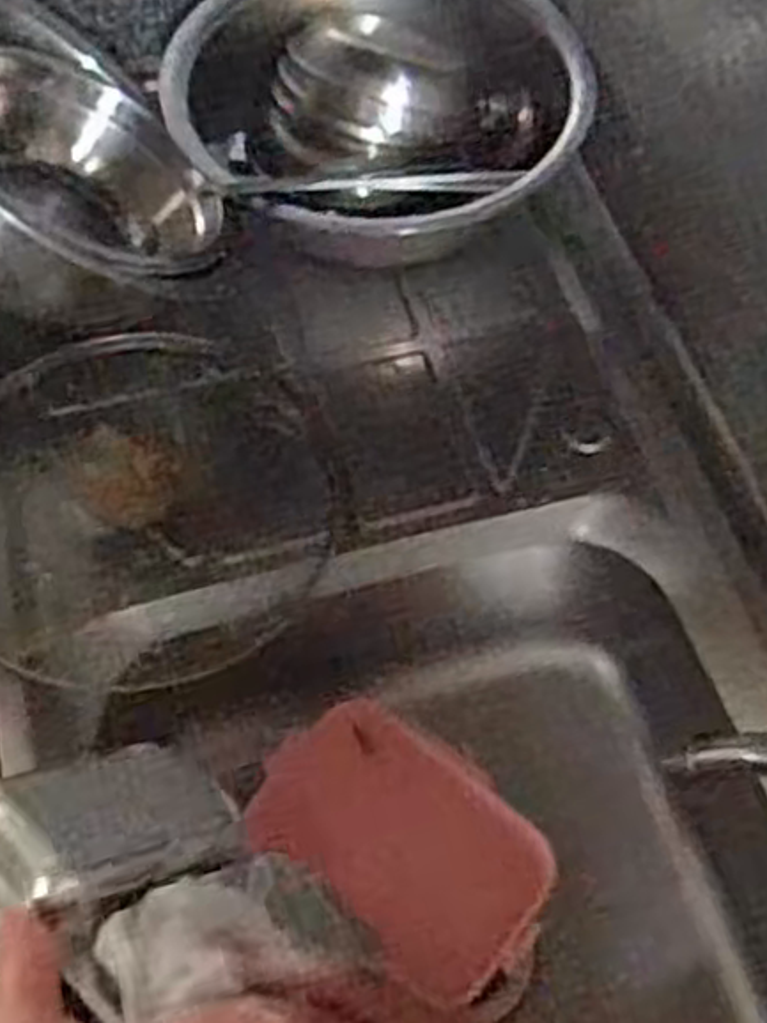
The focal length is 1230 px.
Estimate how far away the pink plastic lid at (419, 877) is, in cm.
85.8
